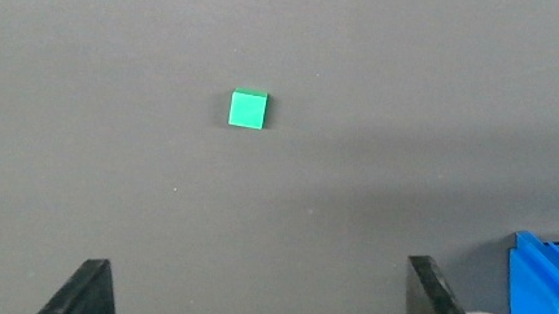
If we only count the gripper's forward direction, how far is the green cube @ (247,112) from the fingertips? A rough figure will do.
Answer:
39 cm or so.
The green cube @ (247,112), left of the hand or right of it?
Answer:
Confirmed: left.
